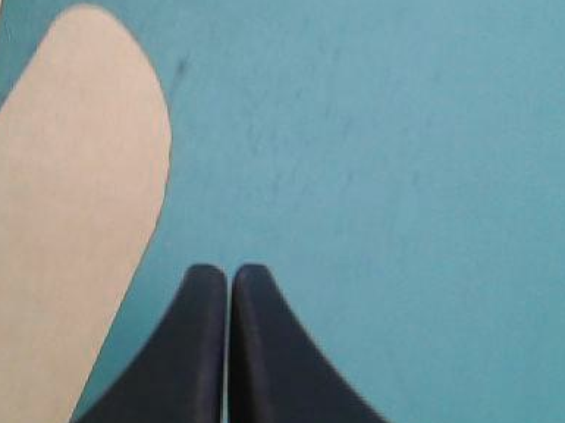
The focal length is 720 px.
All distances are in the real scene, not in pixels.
As the crow flies, the spot at (300, 49) to the spot at (479, 384) is 20.5 cm.
The distance between the lens and the spot at (257, 38) is 40.5 cm.
The direct distance between the spot at (360, 246) and the spot at (35, 66) works out to 20.0 cm.
The z-distance from the camera to the spot at (360, 246) is 40.5 cm.
The spot at (300, 49) lies at roughly 41.0 cm from the camera.
The spot at (479, 384) is at a depth of 41.2 cm.
The scene depth at the spot at (198, 56) is 39.6 cm.
